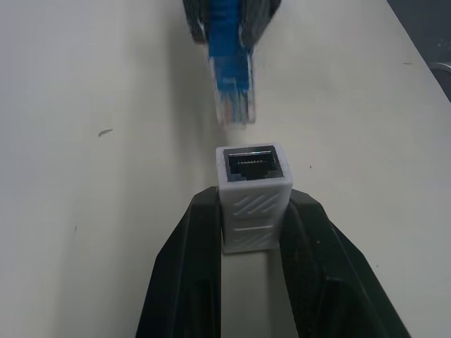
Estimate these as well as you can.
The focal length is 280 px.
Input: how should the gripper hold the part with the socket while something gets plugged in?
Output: Firmly by its sides, socket kept clear
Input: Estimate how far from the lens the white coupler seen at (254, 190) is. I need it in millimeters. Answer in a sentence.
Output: Relative to the camera, the white coupler seen at (254, 190) sits at a depth of 76 mm.
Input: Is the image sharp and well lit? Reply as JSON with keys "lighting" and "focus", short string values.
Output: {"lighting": "dim but usable", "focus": "slightly soft"}
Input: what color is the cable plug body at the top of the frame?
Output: Blue, with a clear tip
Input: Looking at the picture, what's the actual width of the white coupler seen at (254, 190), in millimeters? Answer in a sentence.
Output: The white coupler seen at (254, 190) has a width of 20 mm.
